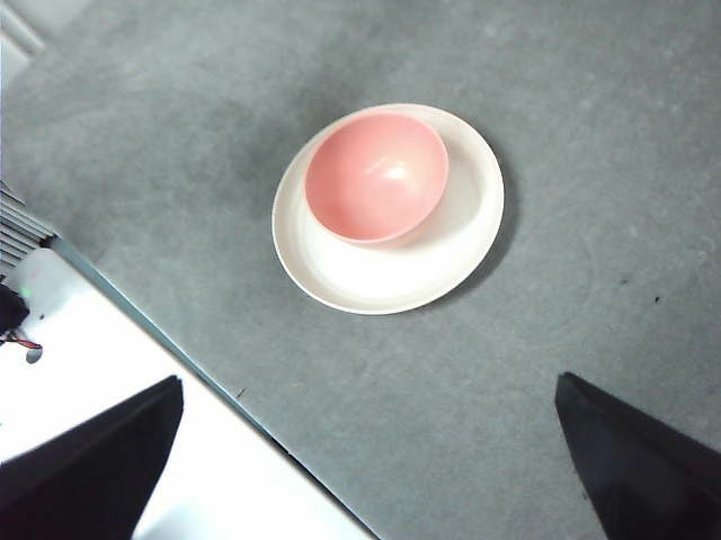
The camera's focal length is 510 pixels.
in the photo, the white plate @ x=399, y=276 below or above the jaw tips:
above
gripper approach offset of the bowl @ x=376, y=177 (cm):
36
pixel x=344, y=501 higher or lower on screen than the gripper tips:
lower
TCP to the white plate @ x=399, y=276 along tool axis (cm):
29
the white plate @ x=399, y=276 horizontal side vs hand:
right
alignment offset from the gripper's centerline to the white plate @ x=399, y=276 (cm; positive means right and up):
(2, -9)
